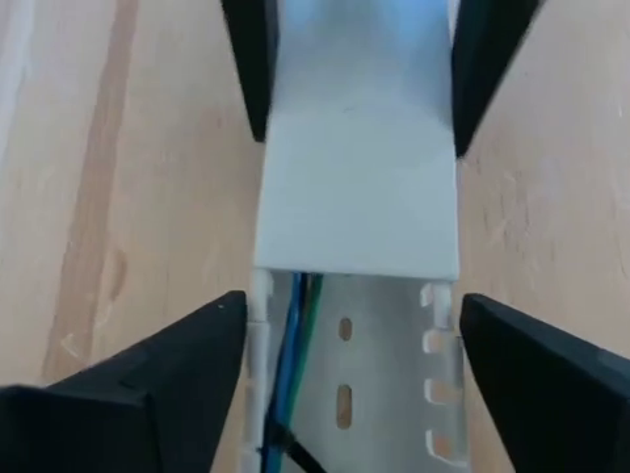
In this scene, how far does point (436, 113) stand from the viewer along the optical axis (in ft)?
0.373

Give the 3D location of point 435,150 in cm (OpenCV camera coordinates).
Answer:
(3.1, -2.2, 11.0)

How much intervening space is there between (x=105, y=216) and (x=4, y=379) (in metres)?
0.063

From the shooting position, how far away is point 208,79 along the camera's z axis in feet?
0.575

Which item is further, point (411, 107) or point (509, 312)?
point (411, 107)

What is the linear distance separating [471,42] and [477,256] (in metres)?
0.078

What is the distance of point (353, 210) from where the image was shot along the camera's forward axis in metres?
0.105

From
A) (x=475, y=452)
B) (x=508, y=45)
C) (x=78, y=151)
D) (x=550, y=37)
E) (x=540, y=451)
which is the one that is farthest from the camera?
(x=550, y=37)

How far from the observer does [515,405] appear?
8.2 cm

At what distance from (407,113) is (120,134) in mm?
115

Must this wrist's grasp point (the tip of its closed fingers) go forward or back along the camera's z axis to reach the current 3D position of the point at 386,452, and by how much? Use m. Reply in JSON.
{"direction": "forward", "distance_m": 0.026}

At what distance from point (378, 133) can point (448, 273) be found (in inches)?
1.59

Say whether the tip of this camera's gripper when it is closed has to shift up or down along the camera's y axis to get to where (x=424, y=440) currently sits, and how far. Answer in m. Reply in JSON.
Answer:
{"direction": "down", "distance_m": 0.046}

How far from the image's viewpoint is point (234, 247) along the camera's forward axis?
15.4cm

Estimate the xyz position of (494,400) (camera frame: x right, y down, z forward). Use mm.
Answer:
(38, 35, 90)

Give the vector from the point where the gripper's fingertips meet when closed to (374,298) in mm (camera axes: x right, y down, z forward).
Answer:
(11, 2, 40)

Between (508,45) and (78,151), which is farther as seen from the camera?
(78,151)

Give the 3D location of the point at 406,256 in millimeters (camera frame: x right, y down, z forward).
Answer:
(22, 5, 102)

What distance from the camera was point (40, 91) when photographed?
0.172 meters

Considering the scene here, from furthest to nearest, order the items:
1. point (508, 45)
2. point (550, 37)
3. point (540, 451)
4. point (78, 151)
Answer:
point (550, 37), point (78, 151), point (508, 45), point (540, 451)

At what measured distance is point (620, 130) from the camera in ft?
0.567

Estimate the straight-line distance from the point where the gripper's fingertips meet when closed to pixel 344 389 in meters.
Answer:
0.044

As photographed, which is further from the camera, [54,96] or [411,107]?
[54,96]

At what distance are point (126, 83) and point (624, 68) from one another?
0.211 m

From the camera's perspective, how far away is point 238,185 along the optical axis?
16.1 cm

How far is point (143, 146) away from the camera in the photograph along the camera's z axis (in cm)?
16.6

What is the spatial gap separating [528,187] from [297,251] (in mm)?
109
